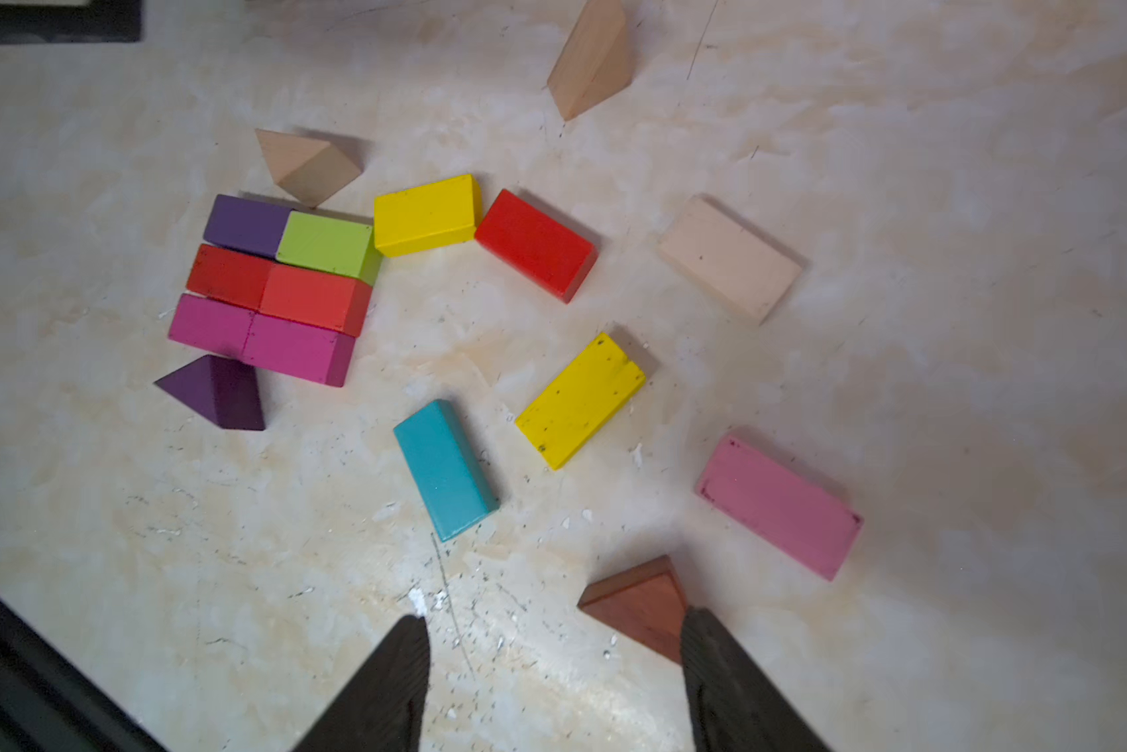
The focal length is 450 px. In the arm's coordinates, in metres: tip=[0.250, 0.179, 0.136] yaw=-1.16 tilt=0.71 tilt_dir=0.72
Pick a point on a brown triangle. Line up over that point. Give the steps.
Brown triangle: at (641, 603)
Going straight down, the gripper lands at: (621, 552)
Offset right in the image ≈ 0.011 m
Offset up in the image ≈ -0.015 m
Image right, in the arm's axes = (cos(yaw), sin(yaw)) = (cos(-1.16), sin(-1.16)) = (0.399, -0.917)
Image up, in the arm's axes = (-sin(yaw), cos(yaw)) = (0.917, 0.399)
Move = offset right * image right + offset up * image up = 0.011 * (0.399, -0.917) + (-0.015) * (0.917, 0.399) = (-0.009, -0.016) m
New position = tip + move = (0.250, 0.179) + (-0.009, -0.016) = (0.241, 0.163) m
Length of the move = sqrt((-0.009)^2 + (-0.016)^2) = 0.018 m
Already lined up (within 0.02 m)? 0.018 < 0.02, so yes
